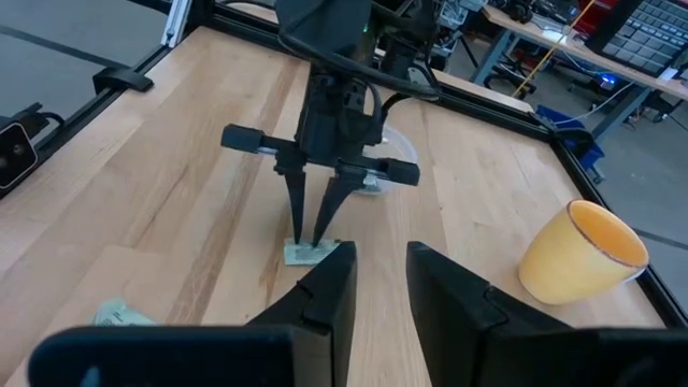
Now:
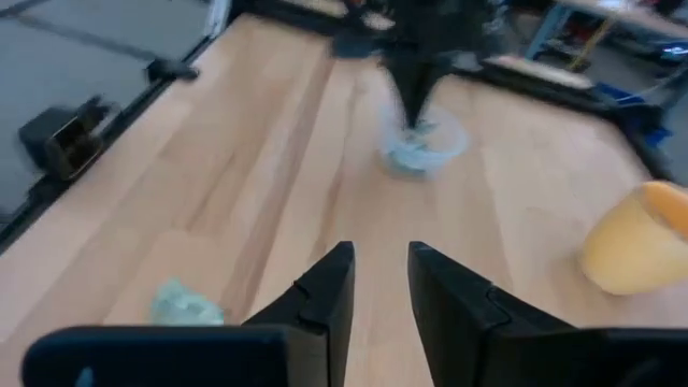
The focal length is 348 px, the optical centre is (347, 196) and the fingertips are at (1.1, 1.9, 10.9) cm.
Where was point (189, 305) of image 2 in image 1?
[133, 321]
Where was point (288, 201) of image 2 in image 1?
[242, 216]
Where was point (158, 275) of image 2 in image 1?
[100, 292]
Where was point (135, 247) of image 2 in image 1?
[76, 263]
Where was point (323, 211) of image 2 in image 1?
[276, 225]
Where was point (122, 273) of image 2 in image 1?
[59, 289]
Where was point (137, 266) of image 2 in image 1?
[76, 281]
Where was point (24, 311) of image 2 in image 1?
out of view
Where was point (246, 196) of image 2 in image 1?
[198, 210]
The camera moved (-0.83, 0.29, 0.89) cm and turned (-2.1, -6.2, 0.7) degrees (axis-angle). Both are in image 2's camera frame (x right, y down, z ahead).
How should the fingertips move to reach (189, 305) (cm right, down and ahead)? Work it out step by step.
In image 1: (133, 321)
Lens distortion: small
Without the rotation = (133, 321) rotated by (2.1, 6.2, -0.7) degrees = (185, 302)
Parallax in x = 185 - 189 = -4 px, too small to triangulate
Depth ~ 25.5 cm
Right of the camera = (x - centre x) * depth / focal length = (189 - 347) * 25.5 / 348 = -11.6 cm
Down from the camera = (y - centre y) * depth / focal length = (305 - 196) * 25.5 / 348 = 8.0 cm
From the fingertips = (right, down, depth) - fingertips = (-11.6, 8.0, 25.5) - (1.1, 1.9, 10.9) = (-12.7, 6.1, 14.6) cm
Would the fingertips close on that exact spot? no
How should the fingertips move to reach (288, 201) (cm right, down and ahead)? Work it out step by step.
In image 1: (242, 216)
Lens distortion: small
Without the rotation = (242, 216) rotated by (2.1, 6.2, -0.7) degrees = (282, 204)
Parallax in x = 282 - 288 = -6 px, too small to triangulate
Depth ~ 34.7 cm
Right of the camera = (x - centre x) * depth / focal length = (288 - 347) * 34.7 / 348 = -5.9 cm
Down from the camera = (y - centre y) * depth / focal length = (201 - 196) * 34.7 / 348 = 0.5 cm
From the fingertips = (right, down, depth) - fingertips = (-5.9, 0.5, 34.7) - (1.1, 1.9, 10.9) = (-7.0, -1.4, 23.8) cm
Would the fingertips close on that exact spot? no
